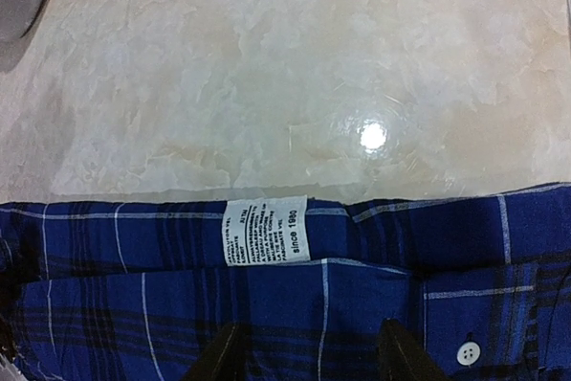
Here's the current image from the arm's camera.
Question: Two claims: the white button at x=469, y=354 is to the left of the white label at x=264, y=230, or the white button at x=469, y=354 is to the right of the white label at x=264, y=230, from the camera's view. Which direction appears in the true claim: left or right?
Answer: Right.

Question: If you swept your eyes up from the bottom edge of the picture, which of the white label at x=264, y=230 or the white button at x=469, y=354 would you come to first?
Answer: The white button.

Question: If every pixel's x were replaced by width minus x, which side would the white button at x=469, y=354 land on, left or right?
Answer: Left.

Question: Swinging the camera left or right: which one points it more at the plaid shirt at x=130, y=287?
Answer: Left.

